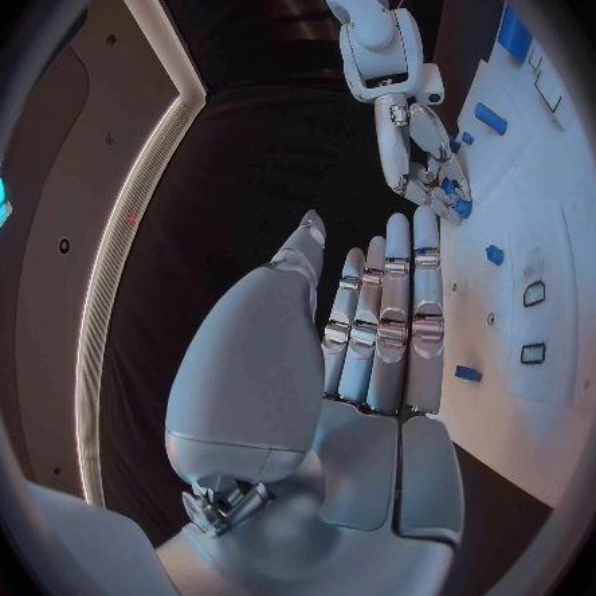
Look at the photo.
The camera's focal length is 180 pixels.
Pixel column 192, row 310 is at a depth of 713 mm.
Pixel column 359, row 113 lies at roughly 670 mm from the camera.
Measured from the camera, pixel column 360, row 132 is 656 mm away.
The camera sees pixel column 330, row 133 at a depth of 684 mm.
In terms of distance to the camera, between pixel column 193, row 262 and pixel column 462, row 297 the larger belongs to pixel column 193, row 262.
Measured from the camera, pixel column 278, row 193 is 691 mm away.
